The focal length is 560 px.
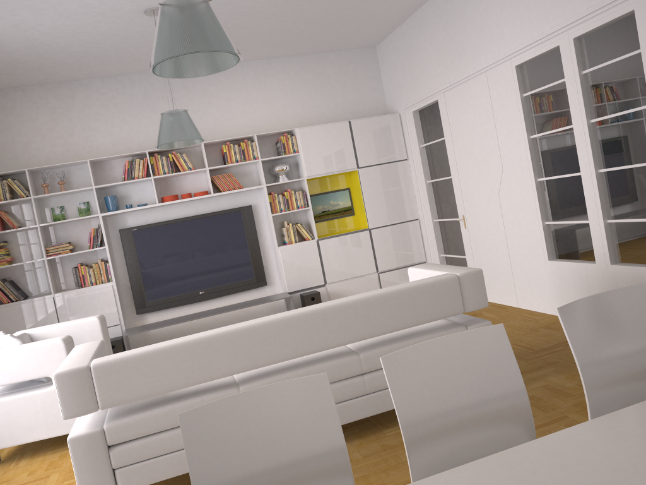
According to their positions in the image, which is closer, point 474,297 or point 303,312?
point 303,312

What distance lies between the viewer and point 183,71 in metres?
2.97

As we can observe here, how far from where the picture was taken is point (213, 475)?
1.64 meters

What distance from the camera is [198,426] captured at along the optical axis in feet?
5.50

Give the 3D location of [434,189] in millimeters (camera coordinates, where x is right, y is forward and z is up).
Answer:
(1497, 7521, 551)

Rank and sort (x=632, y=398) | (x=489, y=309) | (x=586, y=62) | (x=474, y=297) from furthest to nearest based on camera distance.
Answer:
(x=489, y=309) → (x=586, y=62) → (x=474, y=297) → (x=632, y=398)

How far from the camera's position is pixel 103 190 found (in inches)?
270

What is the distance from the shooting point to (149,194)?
7.01m

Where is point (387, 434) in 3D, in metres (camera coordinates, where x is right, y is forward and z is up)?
(0.39, 3.43, -1.25)

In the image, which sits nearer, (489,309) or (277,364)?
(277,364)

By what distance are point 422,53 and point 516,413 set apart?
18.4ft

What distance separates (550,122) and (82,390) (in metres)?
4.24

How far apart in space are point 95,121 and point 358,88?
3.51 metres

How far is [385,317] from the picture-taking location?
3455 mm

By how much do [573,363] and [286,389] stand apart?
2968mm

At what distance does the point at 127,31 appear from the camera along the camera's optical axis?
5.55 meters

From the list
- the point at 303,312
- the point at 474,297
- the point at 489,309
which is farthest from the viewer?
the point at 489,309

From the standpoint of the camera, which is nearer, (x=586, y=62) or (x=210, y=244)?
(x=586, y=62)

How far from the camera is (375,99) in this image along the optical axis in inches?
313

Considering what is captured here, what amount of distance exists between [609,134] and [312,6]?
3.21m

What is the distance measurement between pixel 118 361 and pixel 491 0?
15.0 ft

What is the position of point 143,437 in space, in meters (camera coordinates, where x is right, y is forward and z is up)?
(-0.99, 3.08, -1.14)

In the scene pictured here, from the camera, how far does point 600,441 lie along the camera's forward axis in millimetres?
1449
